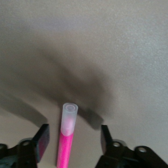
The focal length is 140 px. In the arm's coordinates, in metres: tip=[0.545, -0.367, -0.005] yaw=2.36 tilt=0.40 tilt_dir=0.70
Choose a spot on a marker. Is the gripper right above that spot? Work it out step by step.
Marker: pixel (66, 143)
Where the gripper would land: (74, 136)
Offset right in the image ≈ -0.011 m
Offset up in the image ≈ -0.005 m
Image right, in the arm's axes = (cos(yaw), sin(yaw)) = (cos(2.36), sin(2.36)) = (-0.710, 0.704)
Image up, in the arm's axes = (-sin(yaw), cos(yaw)) = (-0.704, -0.710)
Move = offset right * image right + offset up * image up = -0.011 * (-0.710, 0.704) + (-0.005) * (-0.704, -0.710) = (0.011, -0.004) m
New position = tip + move = (0.545, -0.367) + (0.011, -0.004) = (0.556, -0.371) m
Length of the move = sqrt(0.011^2 + (-0.004)^2) = 0.012 m
Lined up (within 0.02 m)? 0.012 < 0.02, so yes
